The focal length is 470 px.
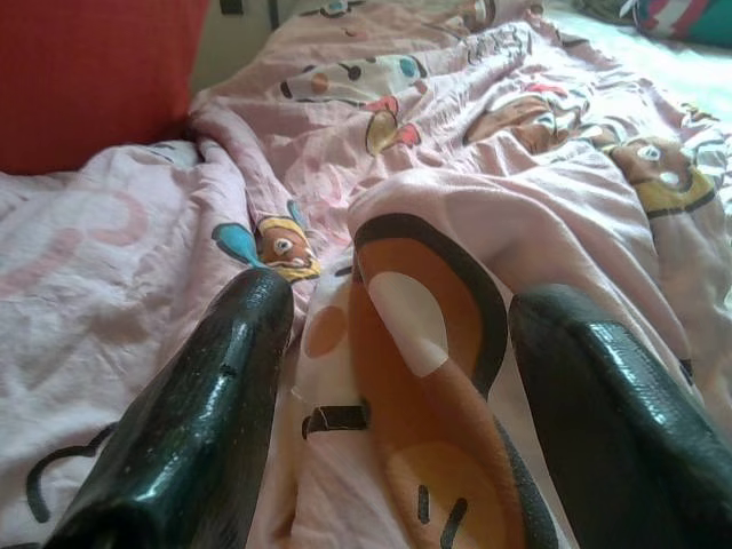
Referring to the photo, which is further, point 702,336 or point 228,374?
point 702,336

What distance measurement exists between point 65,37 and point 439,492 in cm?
38.1

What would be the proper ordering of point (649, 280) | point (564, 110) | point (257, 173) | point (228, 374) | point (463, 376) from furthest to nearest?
point (564, 110) → point (257, 173) → point (649, 280) → point (463, 376) → point (228, 374)

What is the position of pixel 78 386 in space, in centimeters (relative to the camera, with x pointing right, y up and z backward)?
(-12.6, -4.9, -20.1)

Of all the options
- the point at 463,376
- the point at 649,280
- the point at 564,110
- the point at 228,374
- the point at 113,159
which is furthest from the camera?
the point at 564,110

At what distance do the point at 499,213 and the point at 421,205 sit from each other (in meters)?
0.031

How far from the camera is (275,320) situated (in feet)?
0.292

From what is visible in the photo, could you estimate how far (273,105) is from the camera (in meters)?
0.568

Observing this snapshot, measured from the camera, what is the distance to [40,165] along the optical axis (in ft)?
1.192

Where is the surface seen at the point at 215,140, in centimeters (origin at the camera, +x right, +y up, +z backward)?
(-15.4, 13.5, -46.9)

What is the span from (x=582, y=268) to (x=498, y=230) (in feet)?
0.114

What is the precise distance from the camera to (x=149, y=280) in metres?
0.245

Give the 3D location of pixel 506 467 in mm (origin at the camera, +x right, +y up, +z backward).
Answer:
(47, -66, -156)

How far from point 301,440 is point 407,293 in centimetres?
7.6

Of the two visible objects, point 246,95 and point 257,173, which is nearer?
point 257,173

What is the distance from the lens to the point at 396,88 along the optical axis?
2.062 feet

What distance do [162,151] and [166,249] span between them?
18.4 cm

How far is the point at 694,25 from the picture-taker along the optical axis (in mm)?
934

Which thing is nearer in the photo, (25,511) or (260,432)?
(260,432)

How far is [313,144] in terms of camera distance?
0.474 meters

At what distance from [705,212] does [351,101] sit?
43.8 centimetres

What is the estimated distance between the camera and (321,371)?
205 millimetres

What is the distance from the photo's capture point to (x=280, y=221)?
0.336 metres
